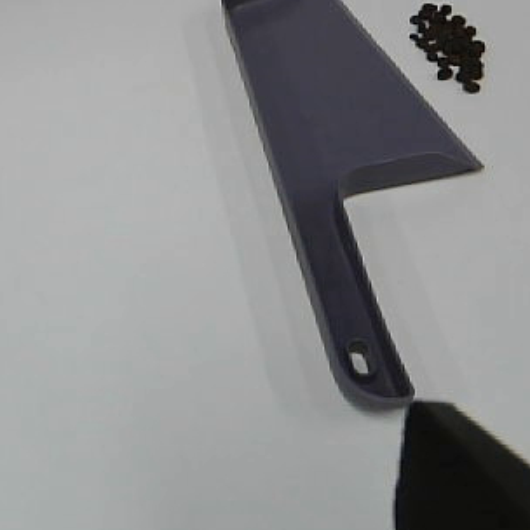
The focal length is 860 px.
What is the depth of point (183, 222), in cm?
49.1
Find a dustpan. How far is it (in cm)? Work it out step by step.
Position in the image: (337, 164)
Opposite edges: (282, 204), (466, 148)
Apparent span = sqrt((466 - 282)^2 + (204 - 148)^2) = 192 px
Real span: about 11.5 cm
Distance = focal length * real span / apparent span = 860 * 11.5 / 192 = 51.5 cm
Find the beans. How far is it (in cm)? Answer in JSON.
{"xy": [450, 42], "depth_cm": 57.0}
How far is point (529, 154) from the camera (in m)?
0.50
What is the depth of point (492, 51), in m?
0.56
